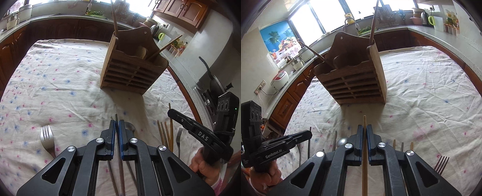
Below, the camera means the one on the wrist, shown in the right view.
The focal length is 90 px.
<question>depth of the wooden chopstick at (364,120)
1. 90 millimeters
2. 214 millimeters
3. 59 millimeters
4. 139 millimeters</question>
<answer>4</answer>
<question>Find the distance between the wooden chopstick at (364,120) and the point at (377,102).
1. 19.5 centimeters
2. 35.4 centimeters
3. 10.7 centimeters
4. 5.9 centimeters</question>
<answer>3</answer>
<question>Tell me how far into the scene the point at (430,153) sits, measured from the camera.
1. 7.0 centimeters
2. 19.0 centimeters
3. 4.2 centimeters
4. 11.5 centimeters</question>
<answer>4</answer>
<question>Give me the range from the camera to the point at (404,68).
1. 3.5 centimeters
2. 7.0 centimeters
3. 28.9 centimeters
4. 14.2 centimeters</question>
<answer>3</answer>
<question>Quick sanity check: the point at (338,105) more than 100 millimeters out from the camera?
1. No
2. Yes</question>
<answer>2</answer>
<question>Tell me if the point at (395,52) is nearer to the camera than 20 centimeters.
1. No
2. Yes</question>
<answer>1</answer>
